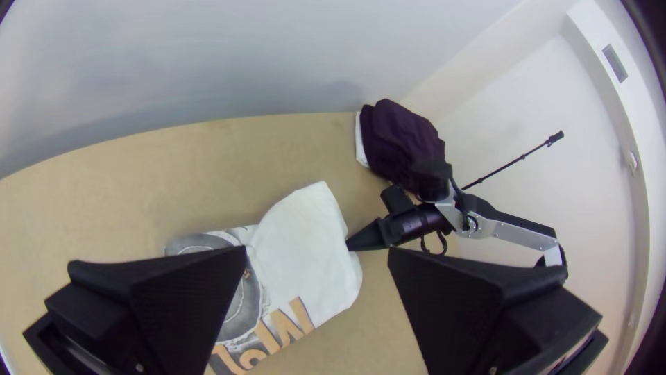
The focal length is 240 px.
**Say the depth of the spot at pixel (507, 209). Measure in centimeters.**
141.2 centimeters

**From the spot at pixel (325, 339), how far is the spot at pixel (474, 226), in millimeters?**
326 millimeters

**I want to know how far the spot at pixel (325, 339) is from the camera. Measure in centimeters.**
35.4 centimeters

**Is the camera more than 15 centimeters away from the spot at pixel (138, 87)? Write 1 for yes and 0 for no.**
1

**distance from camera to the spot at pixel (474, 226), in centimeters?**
34.9 centimeters

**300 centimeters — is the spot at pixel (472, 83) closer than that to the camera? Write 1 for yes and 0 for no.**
1

